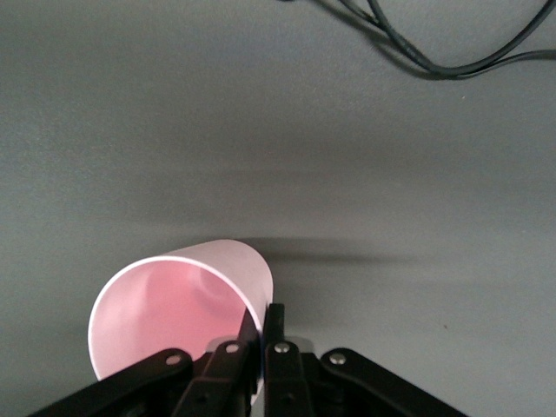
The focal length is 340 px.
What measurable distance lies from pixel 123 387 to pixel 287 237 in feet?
0.458

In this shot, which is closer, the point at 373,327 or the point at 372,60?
the point at 372,60

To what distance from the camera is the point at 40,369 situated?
0.797 ft

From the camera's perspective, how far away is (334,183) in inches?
8.55

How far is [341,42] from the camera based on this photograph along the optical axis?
0.667 feet

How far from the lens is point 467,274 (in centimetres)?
22.5

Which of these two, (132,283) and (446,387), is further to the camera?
(446,387)

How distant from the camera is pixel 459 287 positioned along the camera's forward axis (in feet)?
0.745

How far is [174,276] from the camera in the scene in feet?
0.659

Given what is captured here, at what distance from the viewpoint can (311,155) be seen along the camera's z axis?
0.214 m

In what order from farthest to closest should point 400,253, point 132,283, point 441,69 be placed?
point 400,253 → point 441,69 → point 132,283

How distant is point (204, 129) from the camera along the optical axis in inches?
8.38

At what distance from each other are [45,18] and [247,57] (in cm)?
12.5

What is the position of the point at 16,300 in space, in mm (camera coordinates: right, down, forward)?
(-186, 64, 234)

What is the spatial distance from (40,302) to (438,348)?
11.09 inches

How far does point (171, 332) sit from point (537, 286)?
23.8 cm

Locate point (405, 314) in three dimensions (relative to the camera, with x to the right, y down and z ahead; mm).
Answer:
(86, 72, 231)
